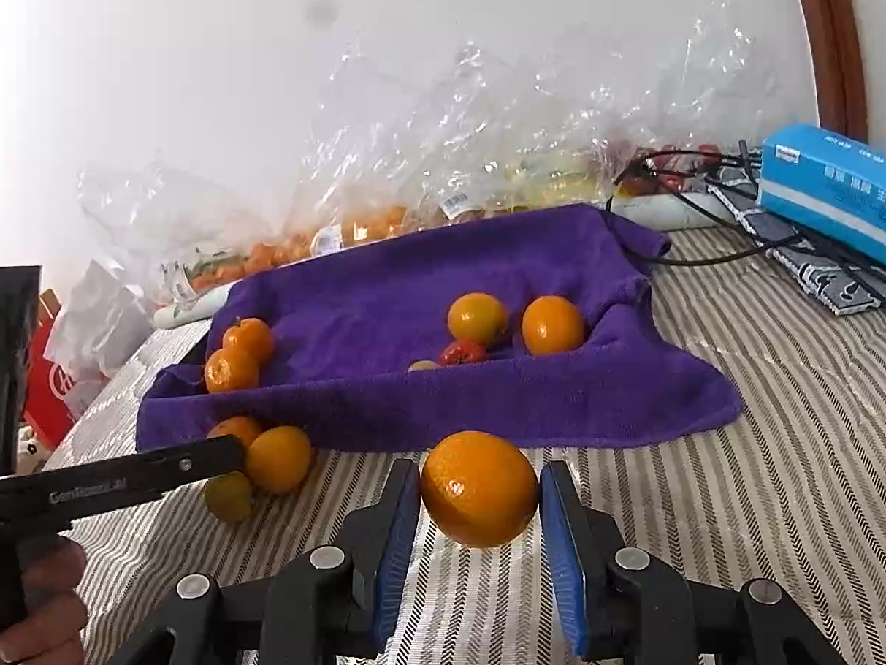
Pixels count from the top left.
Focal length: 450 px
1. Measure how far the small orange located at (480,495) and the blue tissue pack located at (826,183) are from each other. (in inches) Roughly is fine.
around 12 in
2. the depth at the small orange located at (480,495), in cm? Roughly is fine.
around 10 cm
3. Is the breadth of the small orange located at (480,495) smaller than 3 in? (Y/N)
Y
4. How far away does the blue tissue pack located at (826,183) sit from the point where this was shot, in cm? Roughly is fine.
around 22 cm
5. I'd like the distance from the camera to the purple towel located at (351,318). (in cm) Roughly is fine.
around 35 cm
